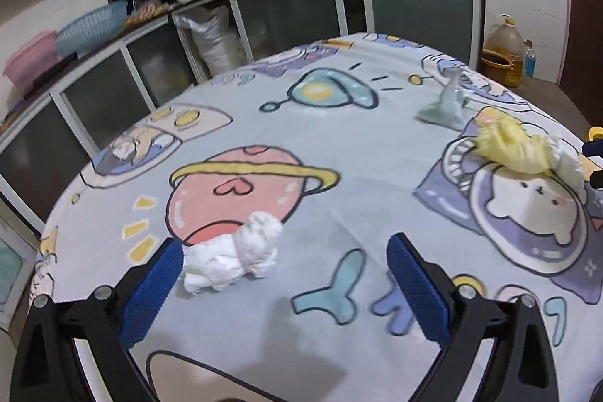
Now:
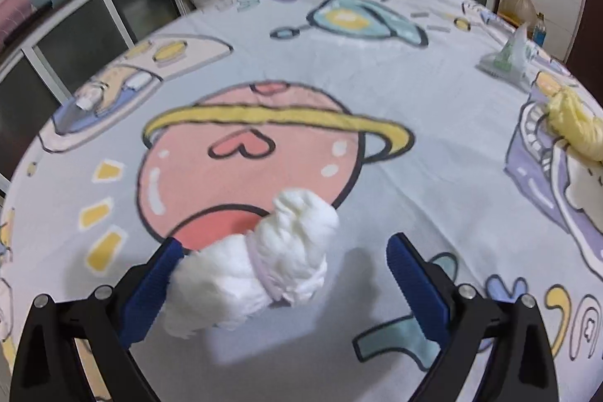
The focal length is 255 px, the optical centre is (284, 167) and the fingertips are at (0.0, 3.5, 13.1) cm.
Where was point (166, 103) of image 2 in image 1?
[186, 159]
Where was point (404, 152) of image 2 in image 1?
[332, 187]
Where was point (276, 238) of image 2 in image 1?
[250, 236]
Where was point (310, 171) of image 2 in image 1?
[271, 201]
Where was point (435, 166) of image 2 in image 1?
[354, 195]
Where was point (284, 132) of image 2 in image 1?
[260, 179]
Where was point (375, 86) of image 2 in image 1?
[324, 144]
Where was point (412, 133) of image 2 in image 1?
[339, 175]
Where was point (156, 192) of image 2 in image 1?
[179, 215]
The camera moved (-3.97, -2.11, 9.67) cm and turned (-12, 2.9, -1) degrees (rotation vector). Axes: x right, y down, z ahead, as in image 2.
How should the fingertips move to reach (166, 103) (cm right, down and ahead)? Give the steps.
In image 1: (186, 159)
Lens distortion: too large to triangulate
Estimated depth ≈ 21.3 cm
Right of the camera ≈ -11.0 cm
Down from the camera ≈ -5.9 cm
Offset = (right, down, depth) - fingertips = (-11.0, -5.9, 21.3) - (0.0, 3.5, 13.1) = (-11.0, -9.4, 8.2) cm
Between the fingers? no
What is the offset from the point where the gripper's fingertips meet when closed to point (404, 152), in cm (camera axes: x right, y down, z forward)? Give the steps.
In image 1: (332, 187)
Lens distortion: too large to triangulate
Estimated depth ≈ 14.7 cm
Right of the camera ≈ 7.5 cm
Down from the camera ≈ -0.9 cm
Offset = (right, down, depth) - fingertips = (7.5, -0.9, 14.7) - (0.0, 3.5, 13.1) = (7.5, -4.4, 1.6) cm
Between the fingers? no
